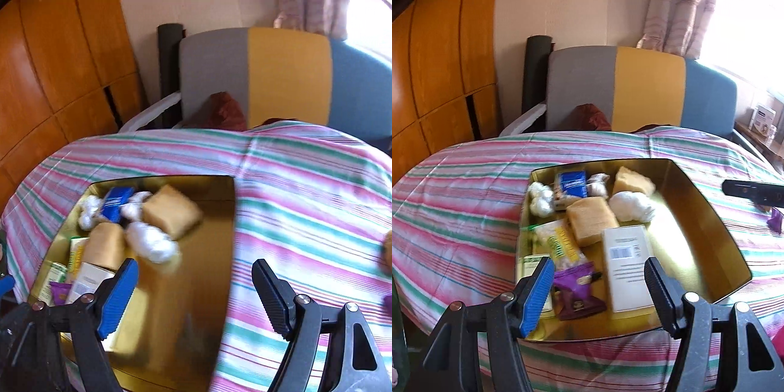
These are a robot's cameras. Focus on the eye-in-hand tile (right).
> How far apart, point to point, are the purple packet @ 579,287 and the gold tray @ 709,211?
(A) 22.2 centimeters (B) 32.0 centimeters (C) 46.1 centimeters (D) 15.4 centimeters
A
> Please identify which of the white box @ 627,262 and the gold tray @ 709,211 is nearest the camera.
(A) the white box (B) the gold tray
A
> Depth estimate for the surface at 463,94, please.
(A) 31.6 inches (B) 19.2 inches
A
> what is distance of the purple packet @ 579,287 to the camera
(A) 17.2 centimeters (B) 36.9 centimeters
A
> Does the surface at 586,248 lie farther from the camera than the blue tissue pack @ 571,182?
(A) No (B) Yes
A
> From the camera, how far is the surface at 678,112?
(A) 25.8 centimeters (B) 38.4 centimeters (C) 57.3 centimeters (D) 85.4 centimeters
D
